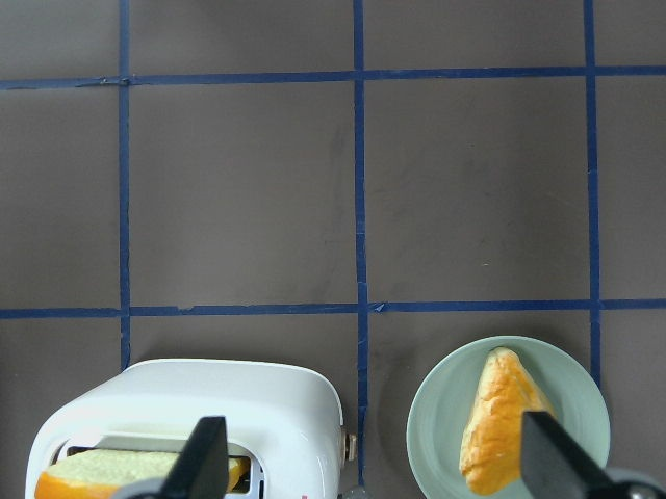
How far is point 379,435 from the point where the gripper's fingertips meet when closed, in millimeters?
362

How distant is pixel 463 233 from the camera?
493 millimetres

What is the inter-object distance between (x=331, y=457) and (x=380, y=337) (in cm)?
16.0

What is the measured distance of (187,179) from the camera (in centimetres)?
49.6

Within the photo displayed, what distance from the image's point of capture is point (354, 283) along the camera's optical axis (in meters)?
0.495

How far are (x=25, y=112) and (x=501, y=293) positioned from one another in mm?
527

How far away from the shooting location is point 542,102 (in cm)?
49.1

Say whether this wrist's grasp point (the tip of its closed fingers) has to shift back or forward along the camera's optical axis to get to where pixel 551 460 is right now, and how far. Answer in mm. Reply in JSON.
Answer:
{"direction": "back", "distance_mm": 34}

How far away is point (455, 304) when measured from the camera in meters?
0.494

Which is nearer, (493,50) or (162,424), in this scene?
(162,424)

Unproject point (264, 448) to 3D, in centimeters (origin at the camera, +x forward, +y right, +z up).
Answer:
(33.5, -5.2, -14.1)

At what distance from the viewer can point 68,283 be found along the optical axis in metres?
0.500

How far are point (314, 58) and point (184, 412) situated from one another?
0.356 m

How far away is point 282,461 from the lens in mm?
334

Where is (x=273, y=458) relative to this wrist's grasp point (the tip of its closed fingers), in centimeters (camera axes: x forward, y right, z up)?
(17.5, -5.7, -8.8)

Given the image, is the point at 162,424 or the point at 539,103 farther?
the point at 539,103

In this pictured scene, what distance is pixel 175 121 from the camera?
1.626 feet

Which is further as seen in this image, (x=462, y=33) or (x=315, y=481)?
(x=462, y=33)

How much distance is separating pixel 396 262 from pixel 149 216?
0.260 m

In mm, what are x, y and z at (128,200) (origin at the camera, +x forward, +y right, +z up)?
(498, -218, 48)

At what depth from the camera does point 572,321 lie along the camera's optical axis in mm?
493

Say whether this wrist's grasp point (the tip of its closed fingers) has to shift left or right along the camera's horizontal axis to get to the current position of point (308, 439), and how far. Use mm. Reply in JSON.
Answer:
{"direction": "left", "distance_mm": 33}

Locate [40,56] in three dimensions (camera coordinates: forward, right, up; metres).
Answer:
(0.497, -0.311, 0.198)

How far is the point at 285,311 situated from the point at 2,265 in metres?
0.300

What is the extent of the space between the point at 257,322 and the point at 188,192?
0.152 meters
